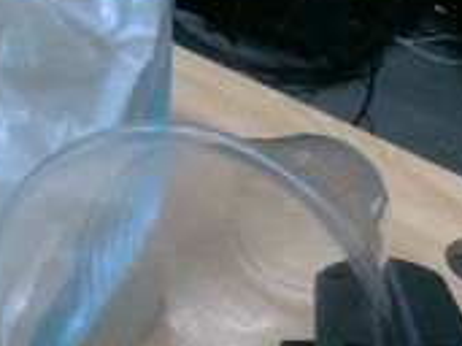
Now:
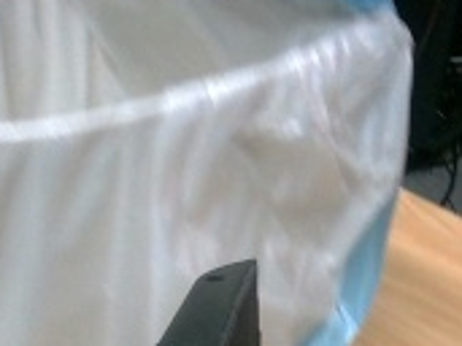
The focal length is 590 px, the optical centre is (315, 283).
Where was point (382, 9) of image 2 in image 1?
out of view
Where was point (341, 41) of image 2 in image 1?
out of view
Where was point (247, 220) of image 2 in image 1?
out of view
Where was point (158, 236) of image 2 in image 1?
out of view
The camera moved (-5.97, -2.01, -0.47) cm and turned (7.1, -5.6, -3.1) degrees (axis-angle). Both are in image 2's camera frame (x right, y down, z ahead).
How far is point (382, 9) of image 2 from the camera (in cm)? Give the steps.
In image 1: out of view, so can't triangulate
Depth: about 20.9 cm
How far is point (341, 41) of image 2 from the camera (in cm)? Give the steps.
In image 1: out of view, so can't triangulate
Depth: about 18.3 cm
